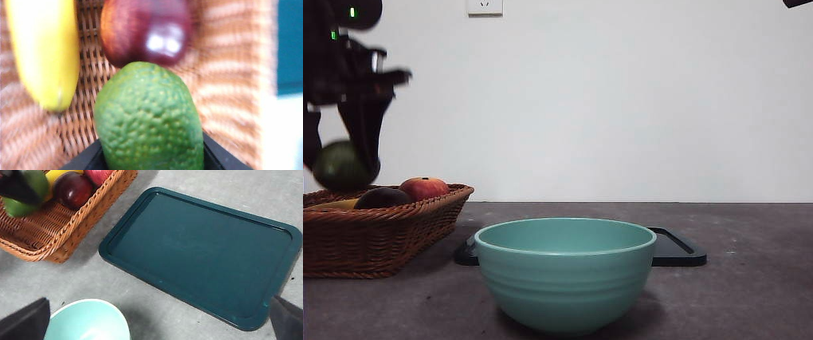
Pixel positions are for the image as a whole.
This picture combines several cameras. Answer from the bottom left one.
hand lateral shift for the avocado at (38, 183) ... left 0.193 m
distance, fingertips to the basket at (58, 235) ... 0.335 m
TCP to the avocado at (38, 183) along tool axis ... 0.372 m
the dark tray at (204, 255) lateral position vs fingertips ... right 0.062 m
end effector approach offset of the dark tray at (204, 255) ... 0.275 m
